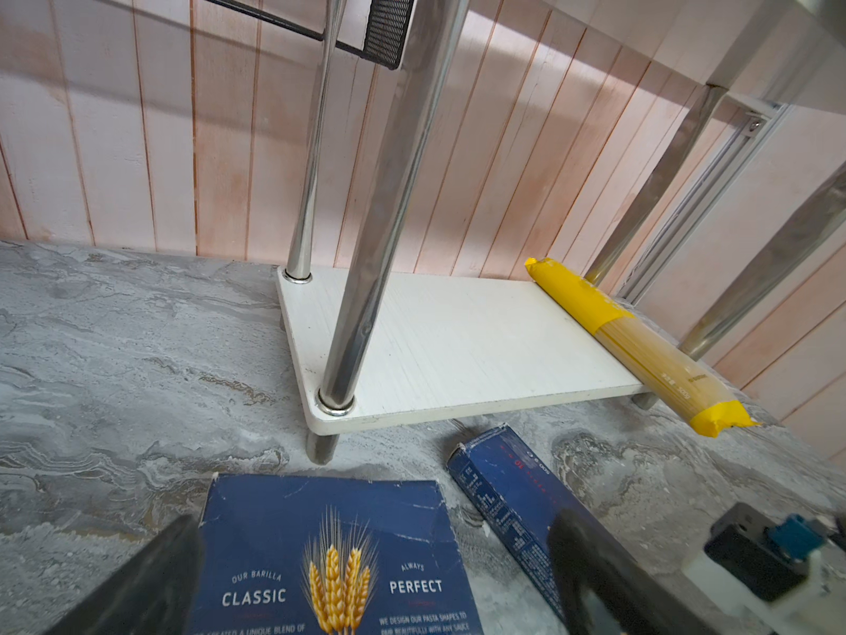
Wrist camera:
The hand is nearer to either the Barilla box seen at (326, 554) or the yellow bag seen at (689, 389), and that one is the Barilla box.
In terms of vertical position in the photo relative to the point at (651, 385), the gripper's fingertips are further down.
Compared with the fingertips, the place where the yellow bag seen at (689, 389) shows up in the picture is higher.
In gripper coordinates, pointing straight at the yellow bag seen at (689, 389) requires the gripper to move down.
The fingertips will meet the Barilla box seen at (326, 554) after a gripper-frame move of 1.0 inches left, 3.5 inches down and 1.9 inches forward.
